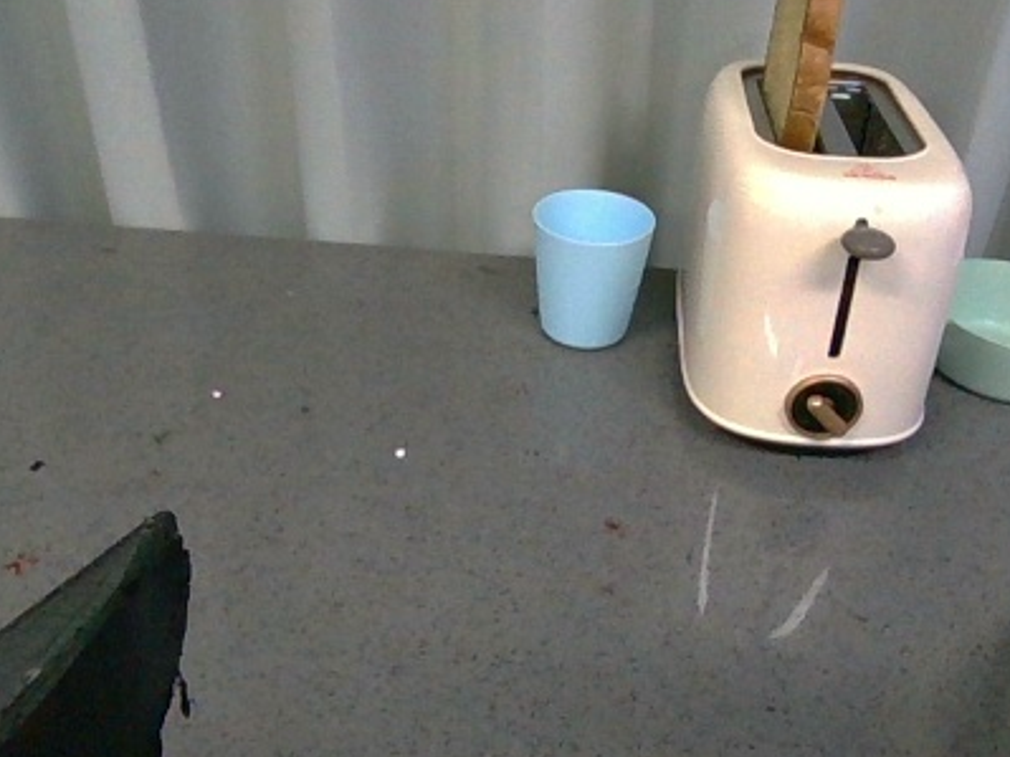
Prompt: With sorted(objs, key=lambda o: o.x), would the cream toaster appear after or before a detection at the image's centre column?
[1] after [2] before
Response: [1] after

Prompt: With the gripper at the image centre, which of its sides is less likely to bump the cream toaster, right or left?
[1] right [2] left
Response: [2] left

